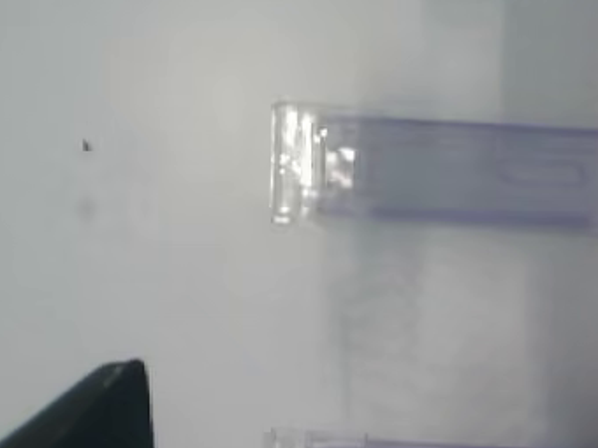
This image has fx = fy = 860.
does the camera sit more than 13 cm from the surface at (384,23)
Yep.
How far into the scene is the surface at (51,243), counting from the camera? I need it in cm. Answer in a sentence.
By my estimate, the surface at (51,243) is 30.9 cm from the camera.
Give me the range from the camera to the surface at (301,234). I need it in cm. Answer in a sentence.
The depth at the surface at (301,234) is 29.8 cm.
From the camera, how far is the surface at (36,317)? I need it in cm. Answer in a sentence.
Looking through the camera, the surface at (36,317) is about 31.6 cm away.
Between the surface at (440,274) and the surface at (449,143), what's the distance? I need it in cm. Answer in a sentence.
In the real scene, the surface at (440,274) and the surface at (449,143) are separated by 4.6 cm, point to point.
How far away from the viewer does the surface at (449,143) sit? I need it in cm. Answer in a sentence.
Seen from the camera, the surface at (449,143) lies at a depth of 28.4 cm.
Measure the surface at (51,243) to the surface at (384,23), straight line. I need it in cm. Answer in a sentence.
The direct distance between the surface at (51,243) and the surface at (384,23) works out to 13.7 cm.
